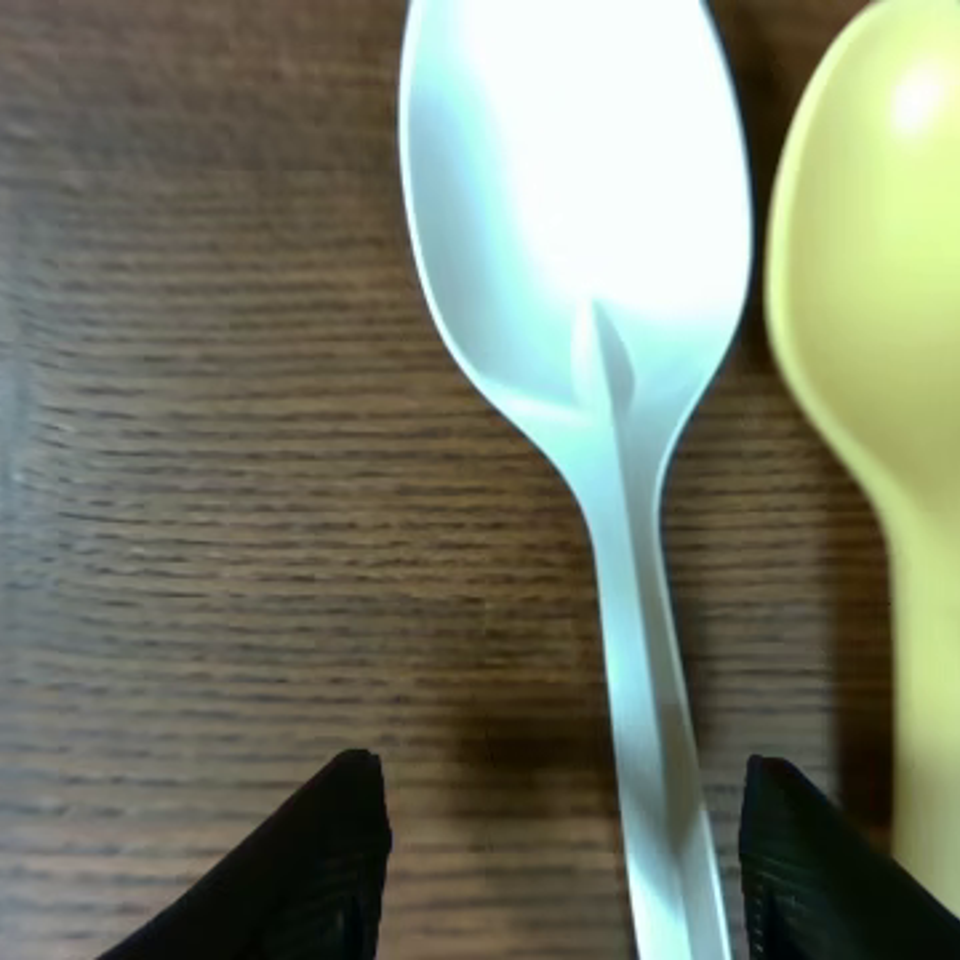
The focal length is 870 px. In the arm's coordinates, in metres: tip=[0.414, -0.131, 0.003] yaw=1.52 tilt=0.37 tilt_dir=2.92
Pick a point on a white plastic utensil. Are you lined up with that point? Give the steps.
White plastic utensil: pixel (574, 161)
Where the gripper would land: (554, 750)
Gap right in the picture ≈ 0.002 m
Gap up in the picture ≈ 0.068 m
Picture right, in the arm's axes = (cos(yaw), sin(yaw)) = (cos(1.52), sin(1.52)) = (0.051, 0.999)
Picture up, in the arm's axes = (-sin(yaw), cos(yaw)) = (-0.999, 0.051)
Move = gap right · picture right + gap up · picture up = 0.002 · (0.051, 0.999) + 0.068 · (-0.999, 0.051) = (-0.068, 0.005) m
Target = tip + move = (0.414, -0.131) + (-0.068, 0.005) = (0.346, -0.126) m
Distance to move = √((-0.068)² + 0.005²) = 0.068 m
Lined up (within 0.02 m)? 0.068 ≥ 0.02, so no
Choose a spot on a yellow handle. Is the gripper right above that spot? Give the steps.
Yellow handle: pixel (958, 772)
Where the gripper would land: (554, 750)
Gap right in the picture ≈ 0.046 m
Gap up in the picture ≈ 0.001 m
Picture right, in the arm's axes = (cos(yaw), sin(yaw)) = (cos(1.52), sin(1.52)) = (0.051, 0.999)
Picture up, in the arm's axes = (-sin(yaw), cos(yaw)) = (-0.999, 0.051)
Move = gap right · picture right + gap up · picture up = 0.046 · (0.051, 0.999) + 0.001 · (-0.999, 0.051) = (0.001, 0.046) m
Target = tip + move = (0.414, -0.131) + (0.001, 0.046) = (0.415, -0.085) m
Distance to move = √(0.001² + 0.046²) = 0.046 m
Lined up (within 0.02 m)? 0.046 ≥ 0.02, so no
